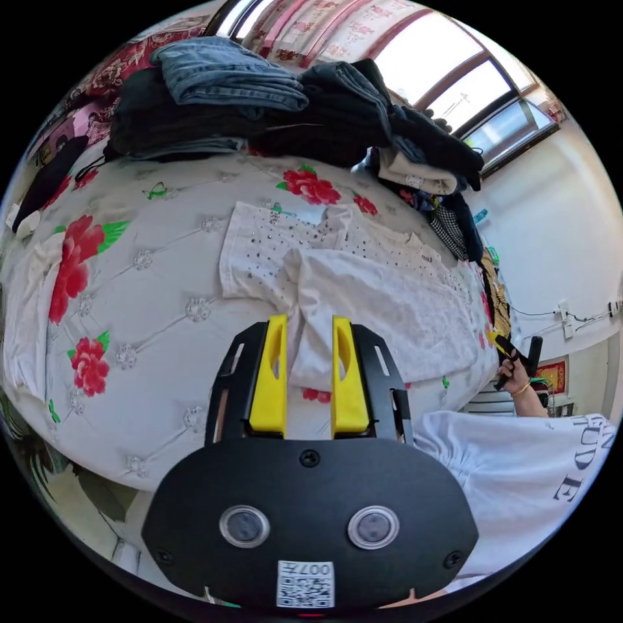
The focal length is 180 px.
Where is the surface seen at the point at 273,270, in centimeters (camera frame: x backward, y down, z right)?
(-28.7, -7.5, -6.3)

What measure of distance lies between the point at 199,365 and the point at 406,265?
0.501m

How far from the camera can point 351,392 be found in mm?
74

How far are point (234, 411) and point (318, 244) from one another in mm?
335

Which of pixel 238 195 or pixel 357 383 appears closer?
pixel 357 383

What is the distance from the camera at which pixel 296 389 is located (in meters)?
0.252

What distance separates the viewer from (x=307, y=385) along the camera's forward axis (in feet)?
0.818

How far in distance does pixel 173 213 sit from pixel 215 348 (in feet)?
0.831

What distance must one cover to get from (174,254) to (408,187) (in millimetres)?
801

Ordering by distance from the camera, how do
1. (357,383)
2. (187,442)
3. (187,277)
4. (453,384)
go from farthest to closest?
(453,384), (187,277), (187,442), (357,383)

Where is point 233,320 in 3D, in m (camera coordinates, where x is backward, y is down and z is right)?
(-0.243, 0.004, -0.111)

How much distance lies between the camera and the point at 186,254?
0.770 feet

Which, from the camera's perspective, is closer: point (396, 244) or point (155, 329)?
point (155, 329)

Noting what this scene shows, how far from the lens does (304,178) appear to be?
39.5 cm

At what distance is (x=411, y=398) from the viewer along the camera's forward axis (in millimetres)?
329

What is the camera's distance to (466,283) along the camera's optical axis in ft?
2.233

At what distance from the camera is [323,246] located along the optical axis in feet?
1.121

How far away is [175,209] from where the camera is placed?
0.240 meters

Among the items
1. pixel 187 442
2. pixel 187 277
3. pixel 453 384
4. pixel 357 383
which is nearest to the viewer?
pixel 357 383

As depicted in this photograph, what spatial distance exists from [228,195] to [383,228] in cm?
39.4

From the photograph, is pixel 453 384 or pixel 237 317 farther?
pixel 453 384

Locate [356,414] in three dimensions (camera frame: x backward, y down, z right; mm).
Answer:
(-65, 38, 17)

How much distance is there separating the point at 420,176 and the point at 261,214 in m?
0.585
